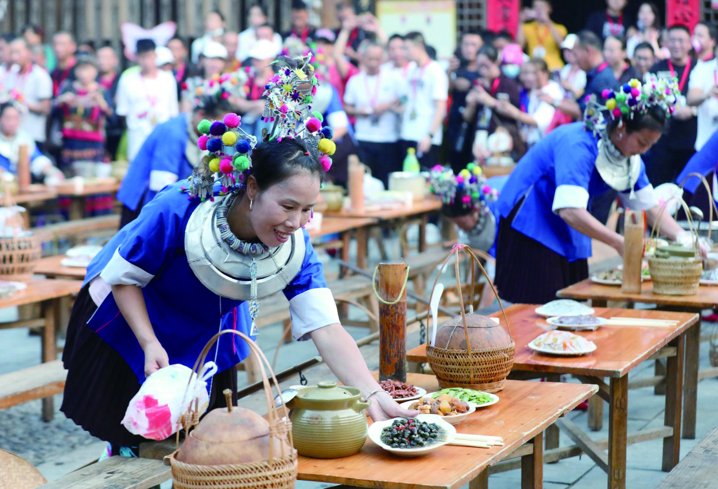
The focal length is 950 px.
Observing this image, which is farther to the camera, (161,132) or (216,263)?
(161,132)

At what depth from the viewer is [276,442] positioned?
162 centimetres

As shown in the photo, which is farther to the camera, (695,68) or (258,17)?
(258,17)

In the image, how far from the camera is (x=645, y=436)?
3355mm

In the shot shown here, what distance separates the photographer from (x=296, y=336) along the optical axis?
7.57 feet

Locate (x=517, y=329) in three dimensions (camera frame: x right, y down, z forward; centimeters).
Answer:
(51, 27, 307)

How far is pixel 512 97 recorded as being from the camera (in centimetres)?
773

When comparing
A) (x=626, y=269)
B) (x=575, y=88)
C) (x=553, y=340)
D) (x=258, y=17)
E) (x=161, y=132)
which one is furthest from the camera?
(x=258, y=17)

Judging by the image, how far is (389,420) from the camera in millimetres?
2004

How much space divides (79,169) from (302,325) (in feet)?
18.2

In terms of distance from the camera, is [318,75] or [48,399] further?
[318,75]

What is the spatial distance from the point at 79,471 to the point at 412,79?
6.04m

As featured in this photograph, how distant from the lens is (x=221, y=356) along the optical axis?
251 centimetres

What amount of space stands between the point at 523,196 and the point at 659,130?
64 cm

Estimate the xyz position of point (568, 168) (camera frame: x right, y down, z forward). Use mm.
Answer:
(830, -302, 3759)

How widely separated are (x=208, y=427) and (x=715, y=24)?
9.67 meters

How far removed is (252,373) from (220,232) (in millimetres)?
2320

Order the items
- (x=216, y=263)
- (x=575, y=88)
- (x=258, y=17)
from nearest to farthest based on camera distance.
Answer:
1. (x=216, y=263)
2. (x=575, y=88)
3. (x=258, y=17)

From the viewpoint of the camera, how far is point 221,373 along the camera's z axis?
2586 millimetres

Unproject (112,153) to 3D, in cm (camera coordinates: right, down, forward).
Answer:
(-244, -90, 938)

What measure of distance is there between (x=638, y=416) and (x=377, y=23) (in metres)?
5.90

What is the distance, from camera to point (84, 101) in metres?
8.11

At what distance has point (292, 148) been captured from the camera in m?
2.04
